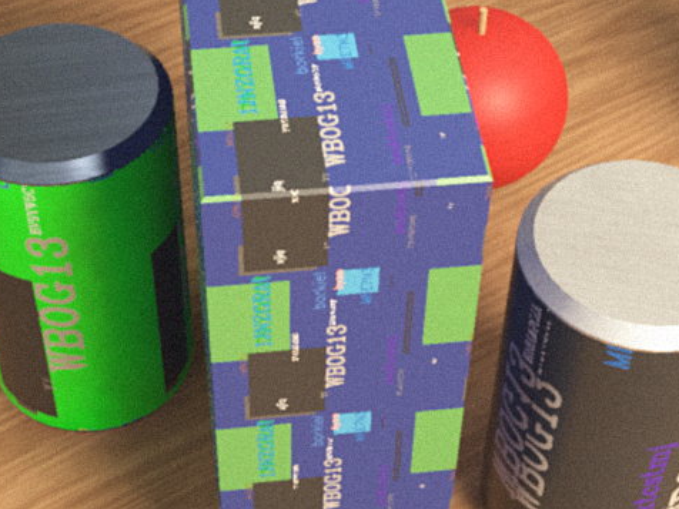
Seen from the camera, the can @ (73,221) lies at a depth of 43 cm.
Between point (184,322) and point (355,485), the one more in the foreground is point (355,485).
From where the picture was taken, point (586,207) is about 41 cm away.
